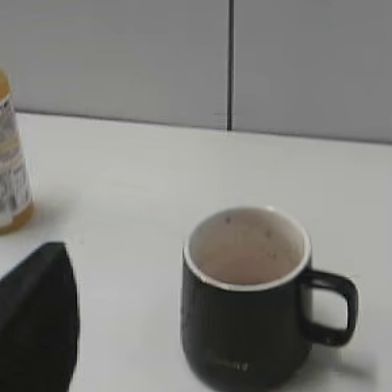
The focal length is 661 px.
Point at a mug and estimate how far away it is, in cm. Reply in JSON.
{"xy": [246, 318], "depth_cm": 38.7}
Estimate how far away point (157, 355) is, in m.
0.449
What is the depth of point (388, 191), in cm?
60.4
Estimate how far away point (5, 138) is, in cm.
50.8
